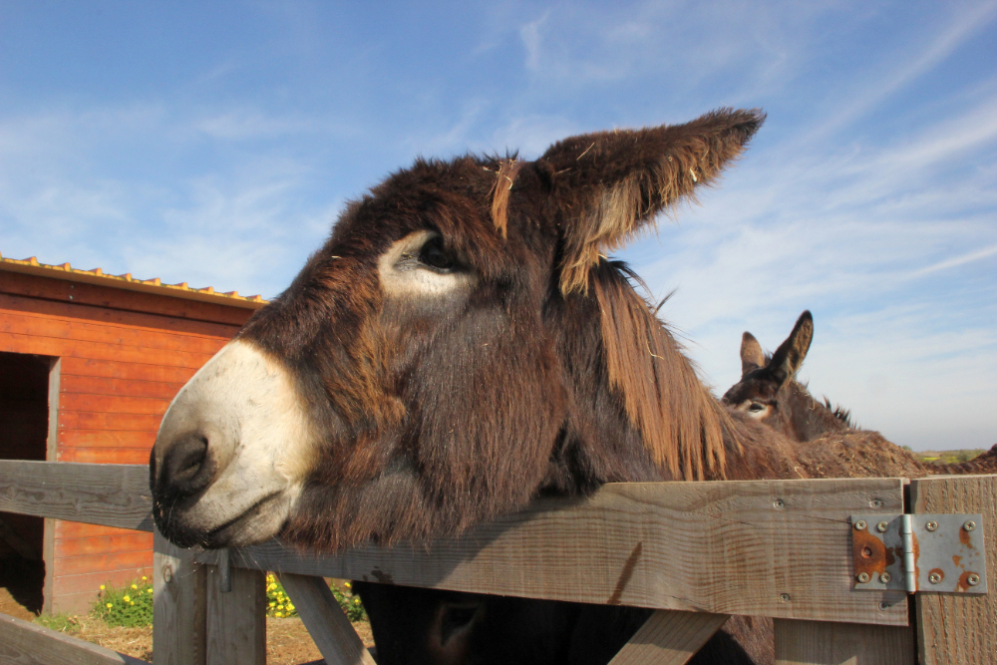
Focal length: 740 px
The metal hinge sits 71.9 cm from the camera.
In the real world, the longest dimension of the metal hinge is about 13.0 cm.
